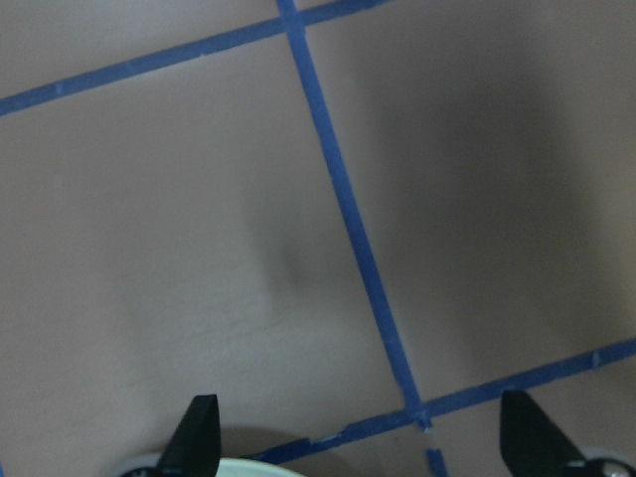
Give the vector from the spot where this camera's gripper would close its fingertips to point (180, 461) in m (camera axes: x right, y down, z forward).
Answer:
(-0.046, -0.004, -0.050)

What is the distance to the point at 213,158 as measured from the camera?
0.867ft

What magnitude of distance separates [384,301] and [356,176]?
7.3 cm

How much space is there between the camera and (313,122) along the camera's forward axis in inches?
10.42

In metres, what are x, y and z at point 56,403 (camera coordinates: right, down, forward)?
(-0.150, 0.093, 0.261)

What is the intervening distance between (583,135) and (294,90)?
16.8 centimetres

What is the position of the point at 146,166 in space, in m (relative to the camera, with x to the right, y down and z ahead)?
(-0.100, -0.042, 0.264)

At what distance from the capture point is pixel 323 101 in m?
0.27

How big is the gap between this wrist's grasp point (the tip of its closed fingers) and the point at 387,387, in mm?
107

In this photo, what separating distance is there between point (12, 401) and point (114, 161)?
0.15 metres

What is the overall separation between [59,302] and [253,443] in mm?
137

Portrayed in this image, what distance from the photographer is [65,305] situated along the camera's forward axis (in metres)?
0.26

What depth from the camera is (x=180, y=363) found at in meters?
0.26

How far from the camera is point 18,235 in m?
0.26

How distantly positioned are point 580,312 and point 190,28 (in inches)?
10.89

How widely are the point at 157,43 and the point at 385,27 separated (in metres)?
0.13

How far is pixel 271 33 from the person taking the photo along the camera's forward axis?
26.6 cm

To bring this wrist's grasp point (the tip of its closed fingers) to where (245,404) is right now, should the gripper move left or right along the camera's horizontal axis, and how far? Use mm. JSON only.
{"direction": "left", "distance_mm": 55}

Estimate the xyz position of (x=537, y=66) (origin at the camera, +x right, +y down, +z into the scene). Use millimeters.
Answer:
(125, -101, 266)

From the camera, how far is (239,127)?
26.5cm

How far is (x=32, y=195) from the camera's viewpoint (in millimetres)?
264

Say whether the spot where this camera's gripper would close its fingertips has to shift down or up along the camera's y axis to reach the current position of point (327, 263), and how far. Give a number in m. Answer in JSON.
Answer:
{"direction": "up", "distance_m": 0.044}
